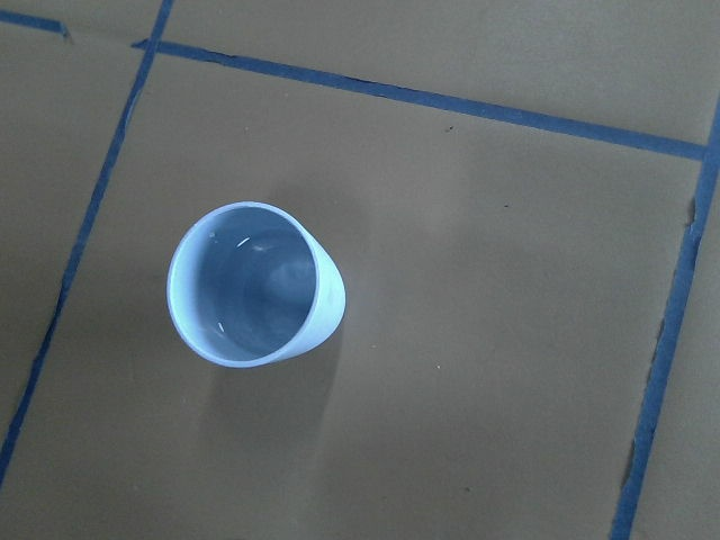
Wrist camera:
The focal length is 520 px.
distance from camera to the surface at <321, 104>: 36.7 centimetres
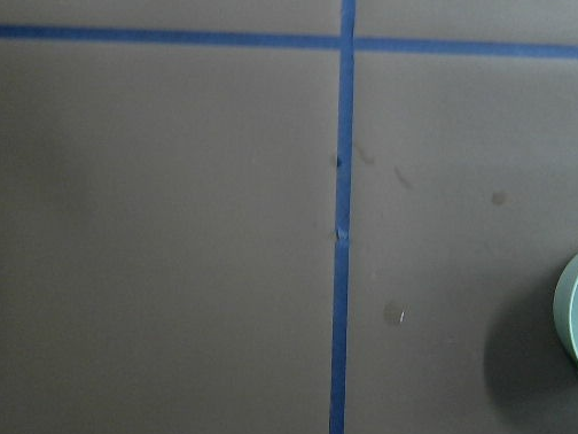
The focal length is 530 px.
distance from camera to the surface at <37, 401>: 35.8 centimetres
